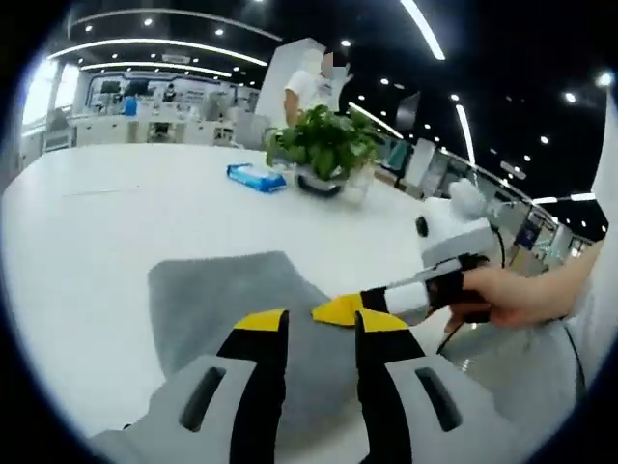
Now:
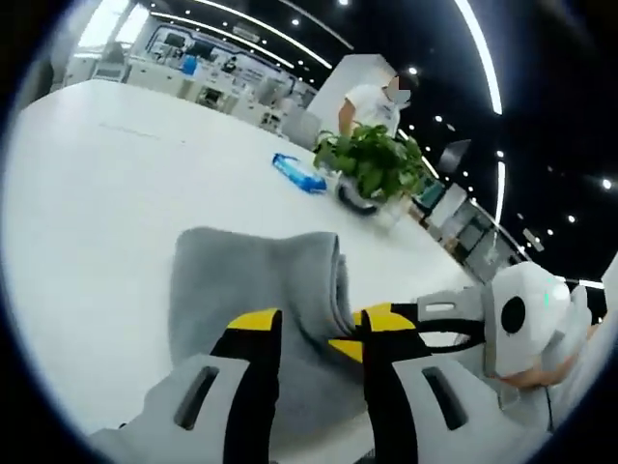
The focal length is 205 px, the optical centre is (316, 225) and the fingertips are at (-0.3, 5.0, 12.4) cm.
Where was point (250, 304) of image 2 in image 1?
[225, 318]
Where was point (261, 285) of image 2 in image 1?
[231, 300]
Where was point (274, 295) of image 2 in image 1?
[248, 306]
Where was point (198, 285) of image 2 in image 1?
[173, 313]
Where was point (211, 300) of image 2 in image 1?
[187, 324]
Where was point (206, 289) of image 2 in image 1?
[181, 315]
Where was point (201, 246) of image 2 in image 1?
[169, 278]
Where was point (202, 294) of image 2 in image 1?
[178, 320]
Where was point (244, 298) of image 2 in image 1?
[217, 315]
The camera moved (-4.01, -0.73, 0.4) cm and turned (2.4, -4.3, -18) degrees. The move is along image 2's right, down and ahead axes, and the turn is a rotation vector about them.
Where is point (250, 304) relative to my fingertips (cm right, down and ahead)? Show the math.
In image 1: (225, 318)
Lens distortion: too large to triangulate
Depth by eye ≈ 15.8 cm
Right of the camera ≈ -5.6 cm
Down from the camera ≈ 6.6 cm
From the fingertips = (right, down, depth) - fingertips = (-5.6, 6.6, 15.8) - (-0.3, 5.0, 12.4) = (-5.3, 1.6, 3.4) cm
Between the fingers? no
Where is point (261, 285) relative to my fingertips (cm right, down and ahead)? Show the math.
In image 1: (231, 300)
Lens distortion: too large to triangulate
Depth by eye ≈ 17.6 cm
Right of the camera ≈ -5.1 cm
Down from the camera ≈ 5.5 cm
From the fingertips = (right, down, depth) - fingertips = (-5.1, 5.5, 17.6) - (-0.3, 5.0, 12.4) = (-4.8, 0.5, 5.2) cm
Between the fingers? no
